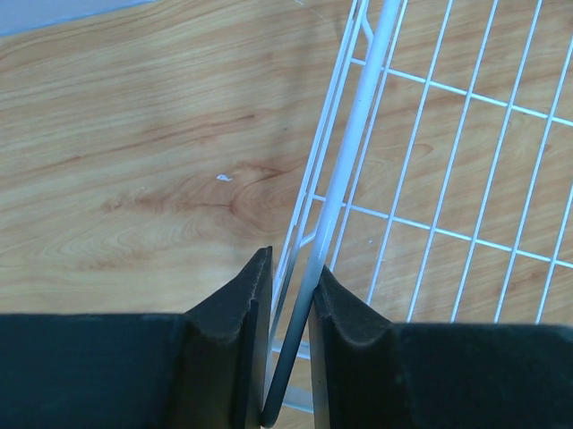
the spot at pixel x=270, y=97 z-depth: 0.245m
the spot at pixel x=382, y=273 depth beyond the spot at pixel x=235, y=412: 0.186m
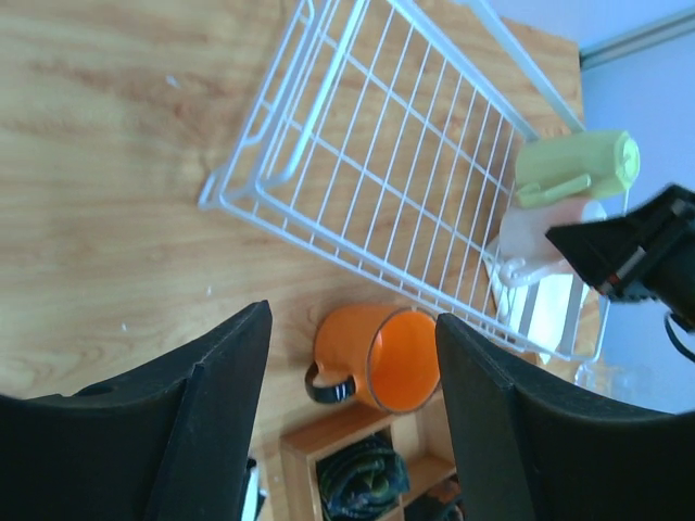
the spot at pixel x=440, y=433 z-depth: 0.449m
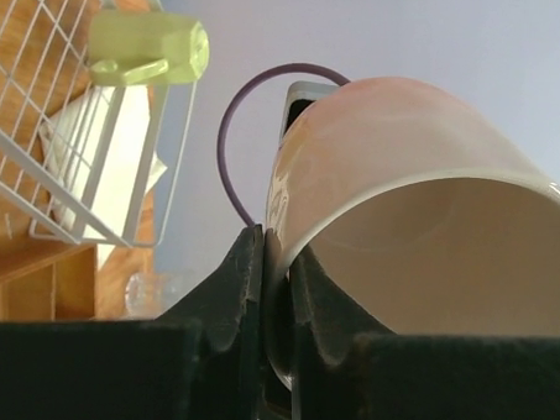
the spot at pixel x=125, y=5 z-depth: 0.675m
